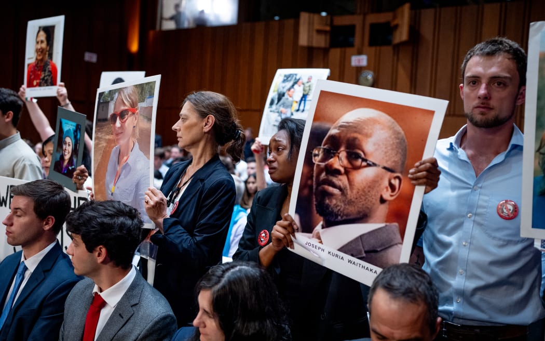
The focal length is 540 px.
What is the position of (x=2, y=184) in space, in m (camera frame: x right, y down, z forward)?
(-1.51, 0.08, 3.01)

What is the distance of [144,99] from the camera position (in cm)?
226

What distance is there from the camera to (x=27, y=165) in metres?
3.23

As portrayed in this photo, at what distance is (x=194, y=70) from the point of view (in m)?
10.5

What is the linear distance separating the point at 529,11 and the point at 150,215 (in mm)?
6884

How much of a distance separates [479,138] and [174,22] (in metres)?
9.76

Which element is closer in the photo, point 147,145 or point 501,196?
point 501,196

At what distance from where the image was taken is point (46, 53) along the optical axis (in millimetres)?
3652

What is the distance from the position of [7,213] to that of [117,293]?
4.42ft

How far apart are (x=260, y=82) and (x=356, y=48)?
6.35ft

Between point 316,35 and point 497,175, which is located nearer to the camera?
point 497,175

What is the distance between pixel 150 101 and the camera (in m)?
2.22

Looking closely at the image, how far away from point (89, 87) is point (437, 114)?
9.71 meters

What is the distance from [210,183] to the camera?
2.19m

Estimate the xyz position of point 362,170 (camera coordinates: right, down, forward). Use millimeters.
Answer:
(260, -1, 1562)

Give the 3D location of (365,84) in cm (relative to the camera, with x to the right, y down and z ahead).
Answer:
(146, -135, 847)

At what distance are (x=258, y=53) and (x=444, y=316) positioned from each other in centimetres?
837

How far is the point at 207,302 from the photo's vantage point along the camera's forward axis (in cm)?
162

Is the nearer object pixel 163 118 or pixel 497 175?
pixel 497 175

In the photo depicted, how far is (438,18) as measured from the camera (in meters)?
7.92

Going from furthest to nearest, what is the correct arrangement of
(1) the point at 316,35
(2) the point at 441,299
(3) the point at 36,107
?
(1) the point at 316,35 → (3) the point at 36,107 → (2) the point at 441,299

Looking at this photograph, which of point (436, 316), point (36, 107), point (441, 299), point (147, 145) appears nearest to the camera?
point (436, 316)

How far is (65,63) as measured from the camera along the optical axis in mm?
9844
